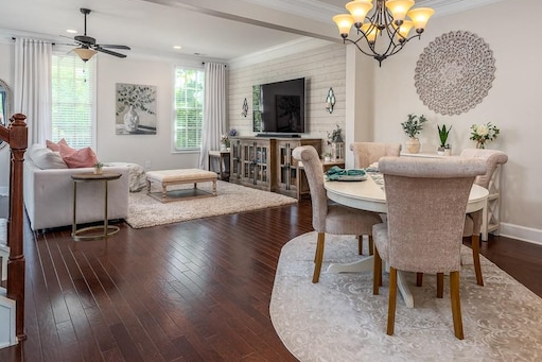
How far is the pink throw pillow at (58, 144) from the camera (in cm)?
475.4
